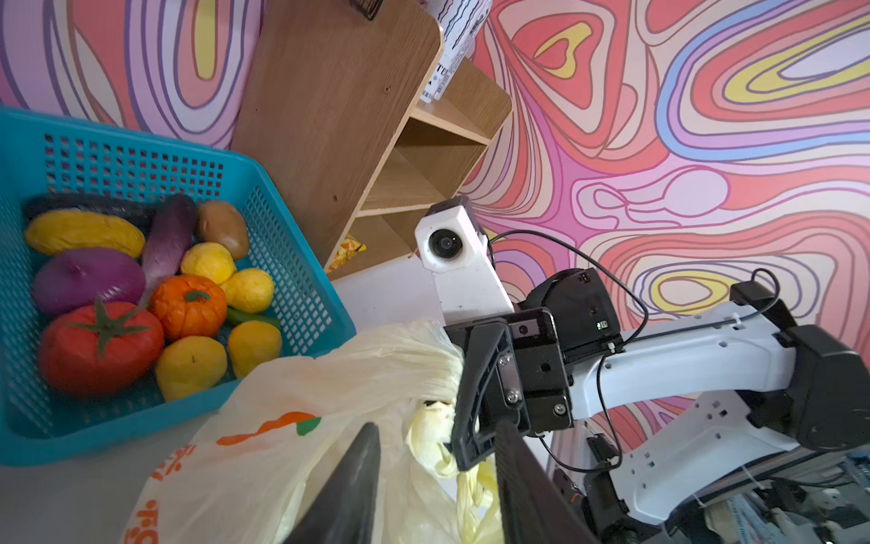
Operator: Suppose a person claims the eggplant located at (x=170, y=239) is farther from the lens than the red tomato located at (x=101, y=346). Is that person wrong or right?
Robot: Right.
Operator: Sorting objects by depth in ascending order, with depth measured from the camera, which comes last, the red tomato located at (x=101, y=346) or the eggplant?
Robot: The eggplant.
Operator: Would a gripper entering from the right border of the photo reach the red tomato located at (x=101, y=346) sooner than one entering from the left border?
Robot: No.
